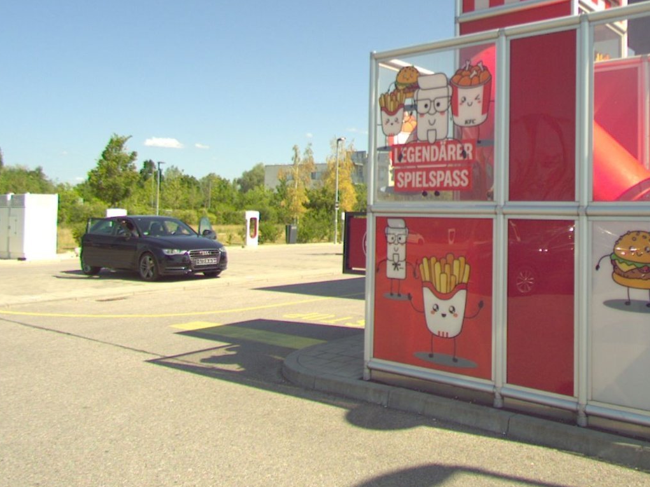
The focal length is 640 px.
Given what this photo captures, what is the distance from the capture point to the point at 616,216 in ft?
11.9

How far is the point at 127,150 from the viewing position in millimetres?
38362

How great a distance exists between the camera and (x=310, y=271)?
684 inches

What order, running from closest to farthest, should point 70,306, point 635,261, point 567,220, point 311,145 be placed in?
point 635,261 < point 567,220 < point 70,306 < point 311,145

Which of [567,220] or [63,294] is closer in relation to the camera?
[567,220]

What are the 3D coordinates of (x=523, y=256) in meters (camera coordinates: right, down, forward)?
(1.31, 0.09, 4.07)

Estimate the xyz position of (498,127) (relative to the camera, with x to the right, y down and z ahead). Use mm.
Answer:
(1188, -772, 4191)

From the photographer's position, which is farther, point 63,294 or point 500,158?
point 63,294

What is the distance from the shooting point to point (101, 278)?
1584 centimetres

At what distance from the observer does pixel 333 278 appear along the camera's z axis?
1513cm

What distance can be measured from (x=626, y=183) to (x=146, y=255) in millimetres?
12351

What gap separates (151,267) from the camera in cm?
1463

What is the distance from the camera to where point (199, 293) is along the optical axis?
12471mm

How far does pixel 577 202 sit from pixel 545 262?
1.46 feet

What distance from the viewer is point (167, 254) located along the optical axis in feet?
47.7

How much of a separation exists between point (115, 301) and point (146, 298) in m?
0.57

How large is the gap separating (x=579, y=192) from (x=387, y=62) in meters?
2.05

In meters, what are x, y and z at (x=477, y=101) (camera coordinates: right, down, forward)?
(1.07, -0.97, 4.33)

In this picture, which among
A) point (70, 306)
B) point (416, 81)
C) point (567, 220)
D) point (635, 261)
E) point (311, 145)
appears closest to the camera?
point (635, 261)

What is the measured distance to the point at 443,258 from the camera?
4.55 meters

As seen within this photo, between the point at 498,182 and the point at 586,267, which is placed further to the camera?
the point at 498,182

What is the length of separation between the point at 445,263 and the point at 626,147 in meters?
1.50

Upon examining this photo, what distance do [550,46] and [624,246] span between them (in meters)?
1.35
